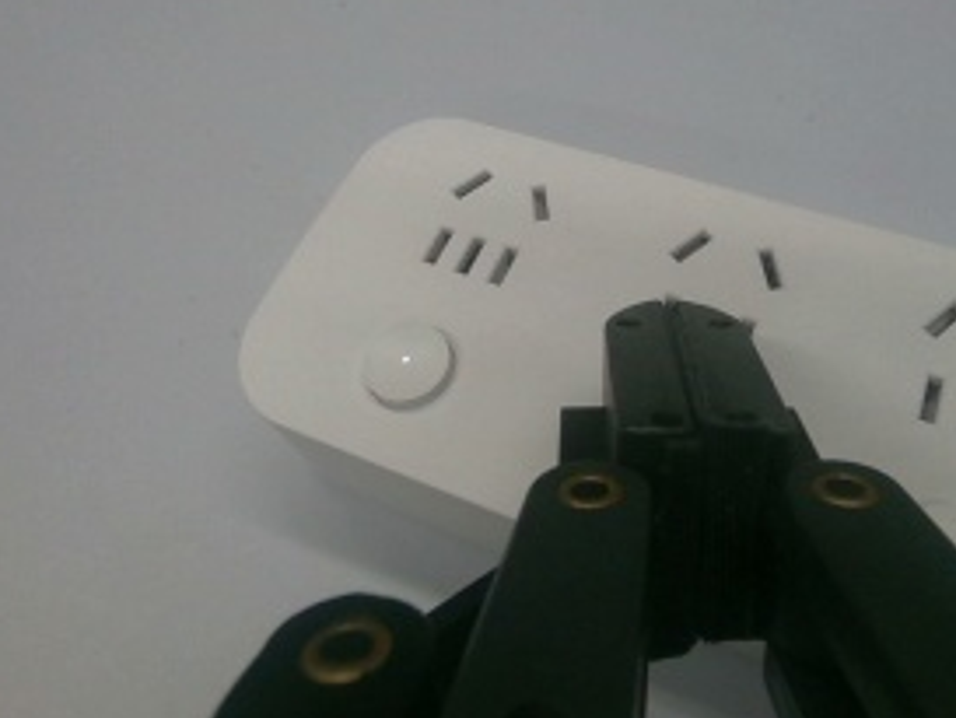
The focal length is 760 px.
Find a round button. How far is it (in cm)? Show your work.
Location: (407, 359)
Edges: (368, 391), (447, 339)
Size in the image = √((447 − 368)² + (391 − 339)²) = 95 px
Actual size ≈ 1.5 cm
Depth = focal length × actual size / size in the image = 760 × 1.5 / 95 = 12.0 cm
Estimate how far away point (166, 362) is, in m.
0.164
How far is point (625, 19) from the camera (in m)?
0.207
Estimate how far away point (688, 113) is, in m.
0.189
